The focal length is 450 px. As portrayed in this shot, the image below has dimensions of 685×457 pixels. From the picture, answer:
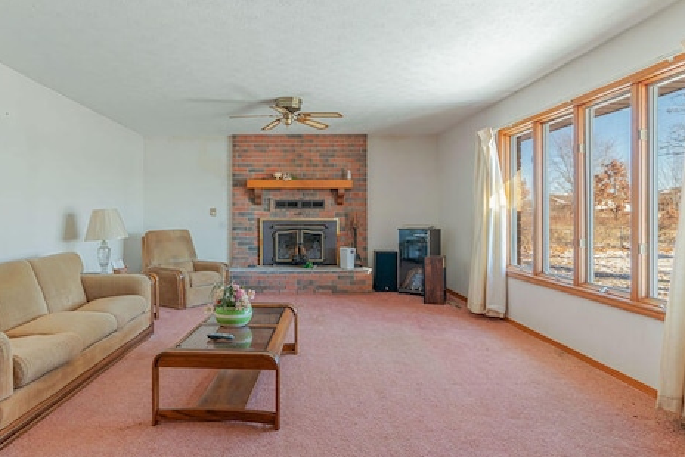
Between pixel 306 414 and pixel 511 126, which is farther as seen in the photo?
pixel 511 126

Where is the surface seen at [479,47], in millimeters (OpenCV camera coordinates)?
(969, -1311, 3369)

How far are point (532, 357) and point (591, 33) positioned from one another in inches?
94.5

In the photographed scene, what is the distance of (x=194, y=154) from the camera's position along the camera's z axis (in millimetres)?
6621

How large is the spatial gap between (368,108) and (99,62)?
2.85 metres

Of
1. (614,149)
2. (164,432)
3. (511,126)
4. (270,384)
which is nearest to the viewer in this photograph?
(164,432)

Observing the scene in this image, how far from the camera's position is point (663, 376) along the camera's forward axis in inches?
106

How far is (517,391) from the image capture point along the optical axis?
306cm

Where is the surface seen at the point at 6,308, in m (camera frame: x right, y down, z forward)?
(-2.25, 0.54, 2.81)

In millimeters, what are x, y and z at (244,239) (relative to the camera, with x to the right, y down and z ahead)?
(-1510, 166, 6751)

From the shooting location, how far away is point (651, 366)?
3.08 metres

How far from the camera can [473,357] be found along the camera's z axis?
3.74 meters

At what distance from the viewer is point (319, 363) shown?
11.2 ft

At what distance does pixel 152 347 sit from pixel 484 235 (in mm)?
3589

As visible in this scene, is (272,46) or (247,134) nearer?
(272,46)

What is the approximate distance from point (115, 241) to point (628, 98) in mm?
5606

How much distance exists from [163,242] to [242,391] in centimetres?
367

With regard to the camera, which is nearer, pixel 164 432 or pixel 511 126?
pixel 164 432

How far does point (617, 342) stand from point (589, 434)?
3.59ft

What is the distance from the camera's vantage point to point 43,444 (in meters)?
2.10

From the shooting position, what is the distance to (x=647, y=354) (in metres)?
3.12

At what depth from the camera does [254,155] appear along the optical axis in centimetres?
671

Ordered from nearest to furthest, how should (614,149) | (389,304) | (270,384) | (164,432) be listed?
(164,432), (270,384), (614,149), (389,304)
